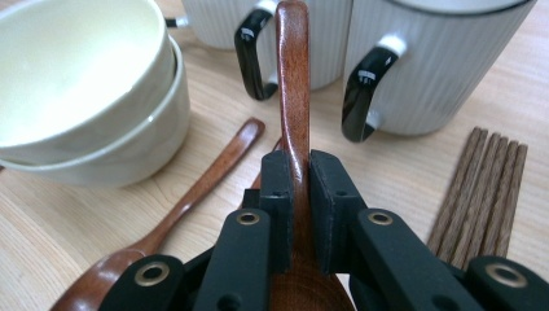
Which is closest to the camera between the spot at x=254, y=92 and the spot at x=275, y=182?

the spot at x=275, y=182

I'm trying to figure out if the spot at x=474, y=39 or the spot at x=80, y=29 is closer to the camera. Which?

the spot at x=474, y=39

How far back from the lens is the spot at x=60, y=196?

roughly 203 mm

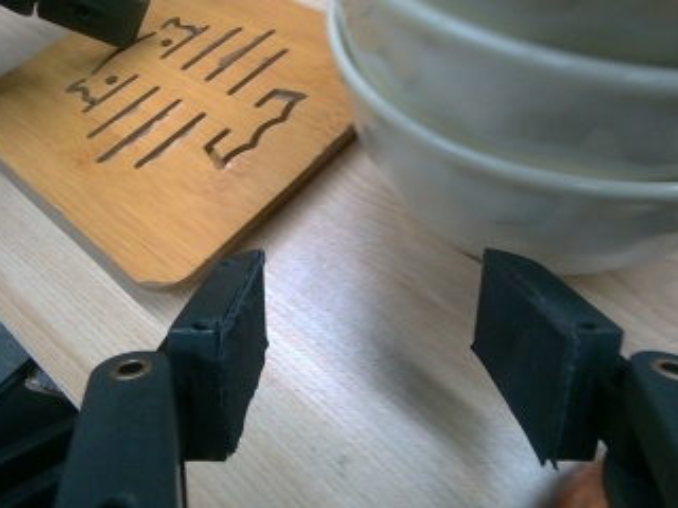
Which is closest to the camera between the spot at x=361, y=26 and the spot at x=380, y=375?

the spot at x=361, y=26

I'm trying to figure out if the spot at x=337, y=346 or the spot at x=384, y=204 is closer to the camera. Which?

the spot at x=337, y=346

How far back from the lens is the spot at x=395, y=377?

roughly 130 mm

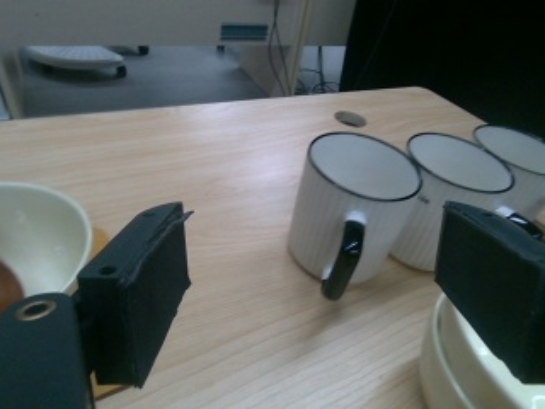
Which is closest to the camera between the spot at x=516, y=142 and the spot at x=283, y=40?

the spot at x=516, y=142

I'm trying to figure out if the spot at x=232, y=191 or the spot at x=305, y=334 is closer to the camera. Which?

the spot at x=305, y=334

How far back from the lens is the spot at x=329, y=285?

roughly 242 mm

